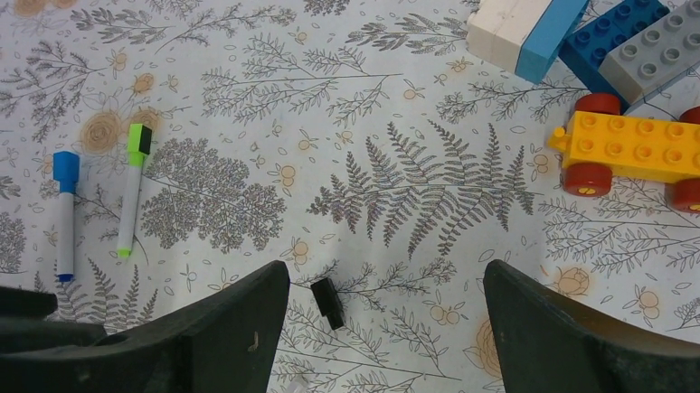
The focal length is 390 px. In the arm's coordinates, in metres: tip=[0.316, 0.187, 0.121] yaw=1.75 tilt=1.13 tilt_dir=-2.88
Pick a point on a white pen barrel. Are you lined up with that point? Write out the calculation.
White pen barrel: at (134, 169)
Going straight down, the gripper lands at: (416, 291)
Offset right in the picture ≈ -0.220 m
Offset up in the picture ≈ 0.097 m
Picture right, in the arm's axes = (cos(yaw), sin(yaw)) = (cos(1.75), sin(1.75)) = (-0.178, 0.984)
Picture up, in the arm's axes = (-sin(yaw), cos(yaw)) = (-0.984, -0.178)
Move = offset right × picture right + offset up × picture up = -0.220 × (-0.178, 0.984) + 0.097 × (-0.984, -0.178) = (-0.056, -0.234) m
Target = tip + move = (0.316, 0.187) + (-0.056, -0.234) = (0.260, -0.047) m
Length of the move = √((-0.056)² + (-0.234)²) = 0.241 m
Lined up (within 0.02 m)? 0.241 ≥ 0.02, so no
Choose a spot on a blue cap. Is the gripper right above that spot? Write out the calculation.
Blue cap: at (65, 158)
Going straight down, the gripper lands at: (416, 291)
Offset right in the picture ≈ -0.281 m
Offset up in the picture ≈ 0.108 m
Picture right, in the arm's axes = (cos(yaw), sin(yaw)) = (cos(1.75), sin(1.75)) = (-0.178, 0.984)
Picture up, in the arm's axes = (-sin(yaw), cos(yaw)) = (-0.984, -0.178)
Move = offset right × picture right + offset up × picture up = -0.281 × (-0.178, 0.984) + 0.108 × (-0.984, -0.178) = (-0.056, -0.296) m
Target = tip + move = (0.316, 0.187) + (-0.056, -0.296) = (0.260, -0.109) m
Length of the move = √((-0.056)² + (-0.296)²) = 0.301 m
Lined up (within 0.02 m)? 0.301 ≥ 0.02, so no
